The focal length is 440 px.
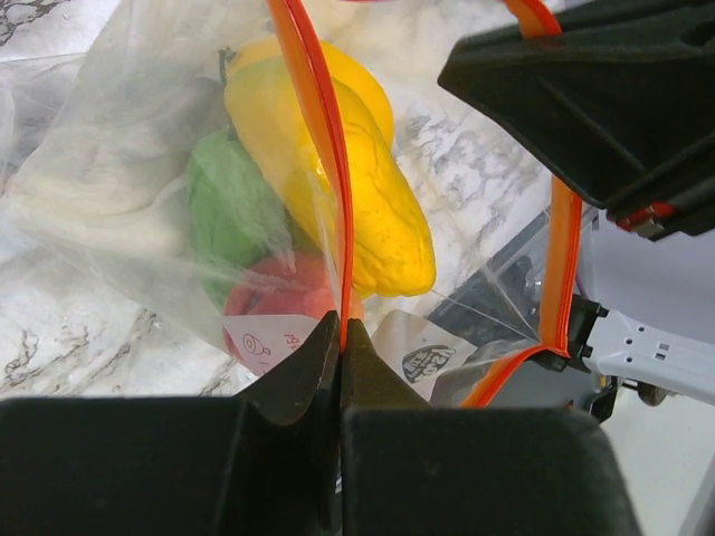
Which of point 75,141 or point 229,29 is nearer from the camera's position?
point 75,141

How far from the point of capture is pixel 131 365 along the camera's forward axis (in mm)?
312

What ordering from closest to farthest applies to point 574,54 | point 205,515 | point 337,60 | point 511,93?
point 205,515, point 574,54, point 511,93, point 337,60

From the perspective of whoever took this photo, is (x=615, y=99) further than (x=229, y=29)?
No

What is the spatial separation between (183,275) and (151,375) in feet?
0.277

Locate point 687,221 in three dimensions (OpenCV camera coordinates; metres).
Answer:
(0.108, -0.017, 0.143)

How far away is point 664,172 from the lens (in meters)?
0.144

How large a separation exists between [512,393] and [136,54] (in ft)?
2.138

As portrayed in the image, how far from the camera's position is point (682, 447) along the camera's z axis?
1940 millimetres

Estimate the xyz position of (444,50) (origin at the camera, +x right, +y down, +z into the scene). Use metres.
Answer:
(0.086, -0.228, 0.446)

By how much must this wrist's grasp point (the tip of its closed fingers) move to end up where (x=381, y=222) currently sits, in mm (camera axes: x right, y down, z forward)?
(14, -38, 14)

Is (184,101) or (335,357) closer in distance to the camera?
(335,357)

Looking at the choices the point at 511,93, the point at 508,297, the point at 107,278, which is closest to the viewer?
the point at 511,93

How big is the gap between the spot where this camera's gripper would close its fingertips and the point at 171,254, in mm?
192

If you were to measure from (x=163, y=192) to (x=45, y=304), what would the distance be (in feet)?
0.331

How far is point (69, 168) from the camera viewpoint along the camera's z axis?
264 mm

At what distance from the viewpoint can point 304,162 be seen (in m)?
0.161

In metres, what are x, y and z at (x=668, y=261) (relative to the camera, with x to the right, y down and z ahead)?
(0.499, -0.019, 0.701)

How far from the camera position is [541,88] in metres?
0.148

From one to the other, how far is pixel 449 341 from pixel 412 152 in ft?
0.773

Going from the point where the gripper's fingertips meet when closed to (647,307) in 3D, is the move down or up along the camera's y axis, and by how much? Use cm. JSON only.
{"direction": "down", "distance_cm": 4.2}

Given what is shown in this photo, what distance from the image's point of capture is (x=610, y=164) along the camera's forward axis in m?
0.157

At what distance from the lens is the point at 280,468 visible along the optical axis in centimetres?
5.1

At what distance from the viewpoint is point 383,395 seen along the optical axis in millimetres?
81

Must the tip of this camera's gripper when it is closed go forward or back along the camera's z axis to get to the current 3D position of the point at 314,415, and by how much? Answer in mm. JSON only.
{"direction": "back", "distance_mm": 79}

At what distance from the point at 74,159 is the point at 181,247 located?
3.19 inches

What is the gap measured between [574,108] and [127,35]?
0.877ft
